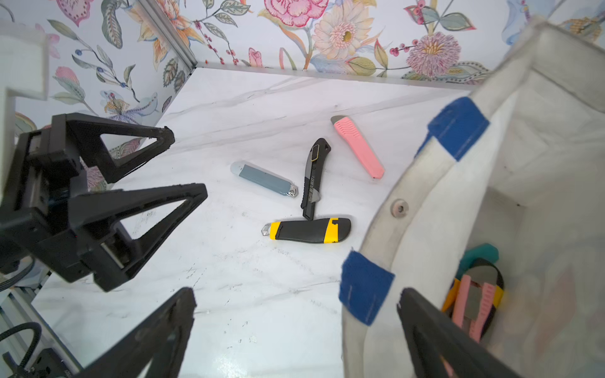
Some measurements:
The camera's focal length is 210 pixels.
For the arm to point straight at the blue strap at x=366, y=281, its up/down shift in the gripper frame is 3.4 cm down.
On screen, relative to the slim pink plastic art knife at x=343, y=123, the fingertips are lower.
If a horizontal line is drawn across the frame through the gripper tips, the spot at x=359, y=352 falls below it.
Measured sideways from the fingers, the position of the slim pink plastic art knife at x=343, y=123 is 9.5 cm to the right.
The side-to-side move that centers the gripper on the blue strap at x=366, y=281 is 4.8 cm to the right.
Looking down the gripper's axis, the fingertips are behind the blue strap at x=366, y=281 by 3.9 cm.
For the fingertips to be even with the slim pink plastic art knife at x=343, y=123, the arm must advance 37.7 cm.
